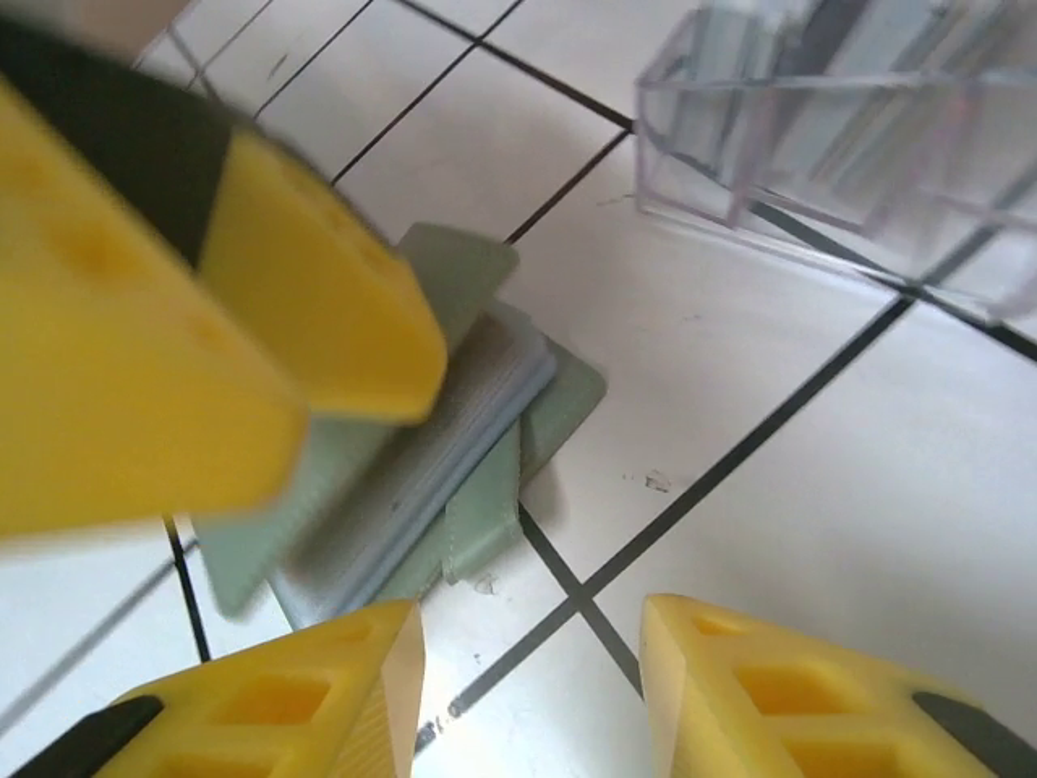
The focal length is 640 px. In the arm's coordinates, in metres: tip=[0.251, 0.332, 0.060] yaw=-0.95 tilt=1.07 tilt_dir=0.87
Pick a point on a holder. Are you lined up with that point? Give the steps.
Holder: at (486, 404)
Spot straight below the gripper: (628, 676)
Error right in the picture ≈ -0.026 m
Error up in the picture ≈ 0.064 m
Picture right, in the arm's axes = (cos(yaw), sin(yaw)) = (cos(-0.95), sin(-0.95)) = (0.582, -0.813)
Picture up, in the arm's axes = (-sin(yaw), cos(yaw)) = (0.813, 0.582)
Move = error right × picture right + error up × picture up = -0.026 × (0.582, -0.813) + 0.064 × (0.813, 0.582) = (0.037, 0.058) m
Goal = tip + move = (0.251, 0.332) + (0.037, 0.058) = (0.288, 0.390) m
Length of the move = √(0.037² + 0.058²) = 0.069 m
Lined up (within 0.02 m)? 0.069 ≥ 0.02, so no
